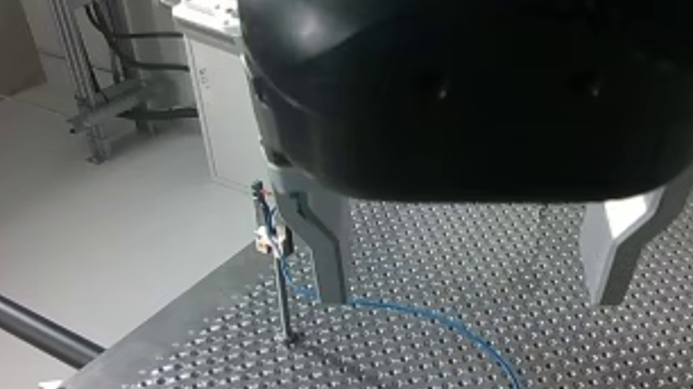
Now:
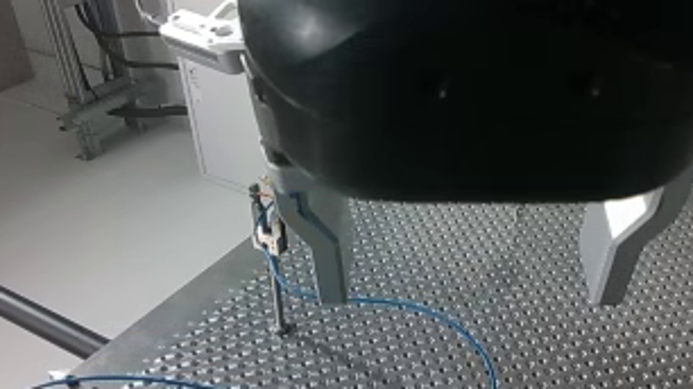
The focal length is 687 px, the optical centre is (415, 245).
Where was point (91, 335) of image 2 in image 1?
[86, 344]
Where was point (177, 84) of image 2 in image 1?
[188, 86]
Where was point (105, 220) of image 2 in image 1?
[113, 223]
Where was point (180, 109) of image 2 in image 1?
[191, 112]
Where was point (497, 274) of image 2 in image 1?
[519, 279]
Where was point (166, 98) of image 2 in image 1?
[177, 100]
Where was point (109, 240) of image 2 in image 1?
[118, 244]
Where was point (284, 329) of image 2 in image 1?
[290, 338]
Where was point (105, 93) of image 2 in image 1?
[114, 95]
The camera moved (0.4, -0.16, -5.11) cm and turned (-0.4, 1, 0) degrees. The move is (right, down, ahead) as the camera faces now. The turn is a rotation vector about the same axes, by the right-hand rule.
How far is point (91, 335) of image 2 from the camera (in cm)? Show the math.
Same point in image 1: (86, 344)
Lens distortion: small
Without the rotation = (86, 344) rotated by (0.4, -1, 0) degrees = (71, 340)
Parallax in x = 71 - 91 = -20 px
Pixels from centre = 71 - 415 = -344 px
Depth = (focal length × move right - pixels from centre × move ahead) / parallax = (687 × 0.4 - (-344) × (-5.11)) / (-20) = (274.8 - 1757.84) / (-20) = -1483.04 / (-20) = 74.2 cm
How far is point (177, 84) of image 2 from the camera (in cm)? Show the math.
Same point in image 1: (188, 86)
Lens distortion: small
Without the rotation = (188, 86) rotated by (0.4, -1, 0) degrees = (174, 80)
Parallax in y = 80 - 84 = -4 px, too small to triangulate
Estimated depth ≈ 244.9 cm
